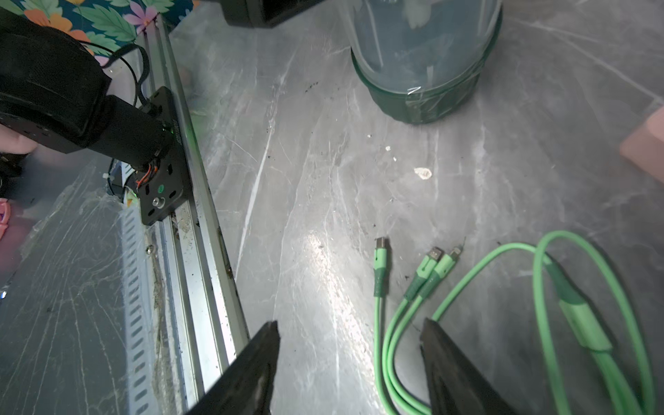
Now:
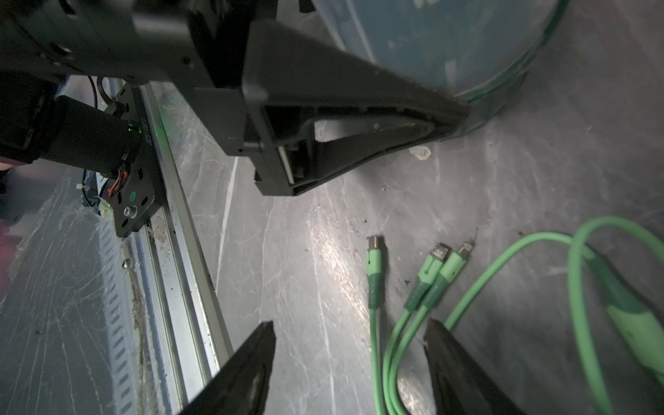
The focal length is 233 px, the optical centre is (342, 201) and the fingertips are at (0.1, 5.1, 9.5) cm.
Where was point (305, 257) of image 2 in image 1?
[320, 252]
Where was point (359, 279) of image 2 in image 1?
[367, 273]
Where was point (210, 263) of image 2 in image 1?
[231, 253]
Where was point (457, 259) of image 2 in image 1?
[448, 259]
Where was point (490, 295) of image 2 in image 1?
[473, 290]
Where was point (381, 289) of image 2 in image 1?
[385, 281]
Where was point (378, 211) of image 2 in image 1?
[385, 218]
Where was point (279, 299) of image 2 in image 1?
[294, 287]
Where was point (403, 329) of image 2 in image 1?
[401, 314]
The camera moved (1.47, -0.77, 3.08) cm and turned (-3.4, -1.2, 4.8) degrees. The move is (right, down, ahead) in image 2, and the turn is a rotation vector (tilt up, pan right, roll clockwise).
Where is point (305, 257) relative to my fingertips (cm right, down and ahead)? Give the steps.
Match in image 1: (320, 252)
Lens distortion: small
Corrected for the turn = (320, 252) rotated by (3.4, 1.2, -4.8) degrees = (329, 239)
Shift in x = 329 - 305 = 24 px
Pixels from centre = 329 - 342 = -13 px
Depth = (focal length × move right - pixels from centre × move ahead) / shift = (233 × 1.47 - (-13) × 3.08) / 24 = (342.51 - (-40.04)) / 24 = 382.55 / 24 = 15.9 cm
Right of the camera ≈ -2.6 cm
Down from the camera ≈ 3.6 cm
Offset = (right, down, depth) - fingertips = (-2.6, 3.6, 15.9) - (0.1, 5.1, 9.5) = (-2.7, -1.5, 6.4) cm
Is that point where the fingertips would close? no
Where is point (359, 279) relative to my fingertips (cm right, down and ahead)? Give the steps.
Match in image 1: (367, 273)
Lens distortion: small
Corrected for the turn = (367, 273) rotated by (3.4, 1.2, -4.8) degrees = (377, 256)
Shift in y = 256 - 279 = -23 px
Pixels from centre = 256 - 201 = 55 px
Depth = (focal length × move down - pixels from centre × move ahead) / shift = (233 × (-0.77) - 55 × 3.08) / (-23) = (-179.41 - 169.4) / (-23) = -348.81 / (-23) = 15.2 cm
Right of the camera ≈ 1.1 cm
Down from the camera ≈ 4.7 cm
Offset = (right, down, depth) - fingertips = (1.1, 4.7, 15.2) - (0.1, 5.1, 9.5) = (1.0, -0.4, 5.7) cm
Is that point where the fingertips would close? no
